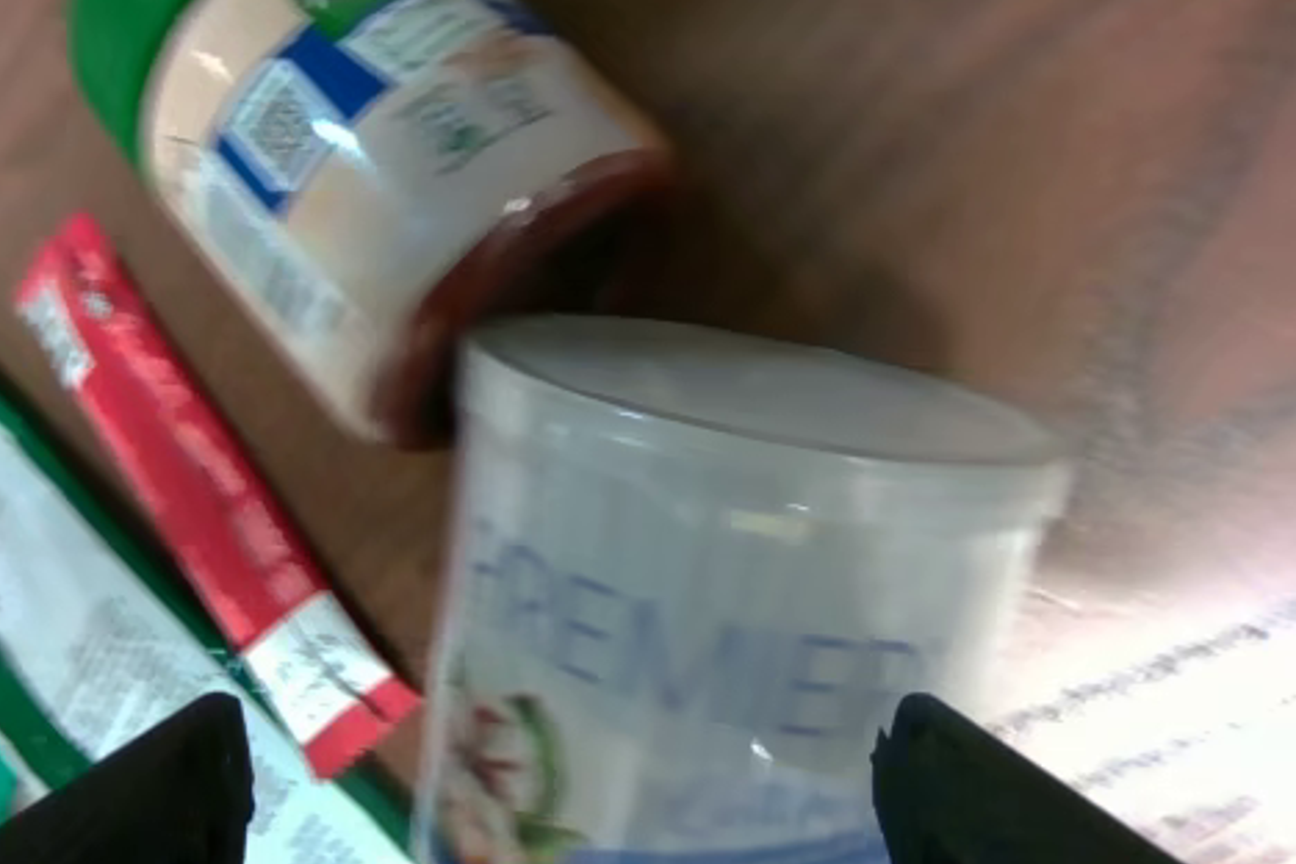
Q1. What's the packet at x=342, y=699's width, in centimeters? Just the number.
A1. 2.6

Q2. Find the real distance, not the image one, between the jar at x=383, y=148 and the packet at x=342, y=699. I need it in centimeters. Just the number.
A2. 13.6

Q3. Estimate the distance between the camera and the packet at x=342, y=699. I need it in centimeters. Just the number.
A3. 20.4

